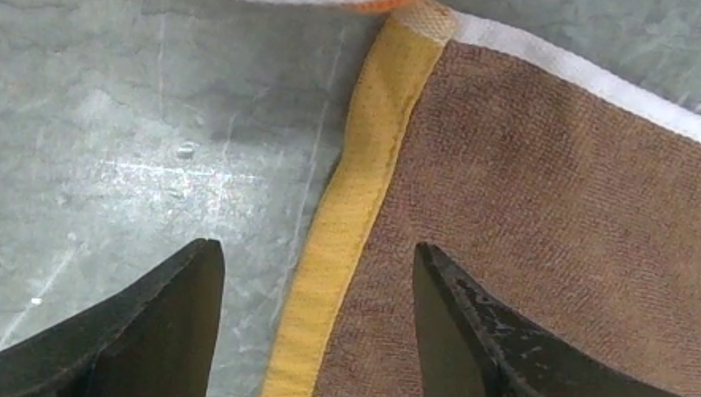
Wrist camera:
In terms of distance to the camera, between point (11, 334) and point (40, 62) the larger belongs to point (11, 334).
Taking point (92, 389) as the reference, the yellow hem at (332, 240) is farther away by 11.8 cm.
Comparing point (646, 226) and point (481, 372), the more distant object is point (646, 226).
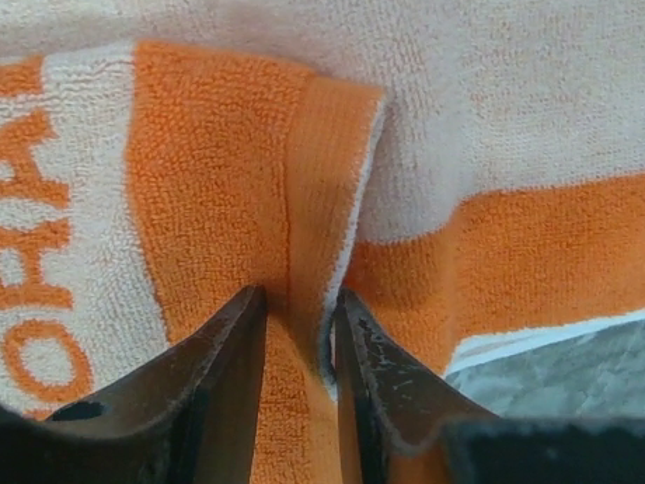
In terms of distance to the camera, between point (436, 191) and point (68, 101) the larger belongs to point (436, 191).
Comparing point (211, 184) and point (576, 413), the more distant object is point (576, 413).
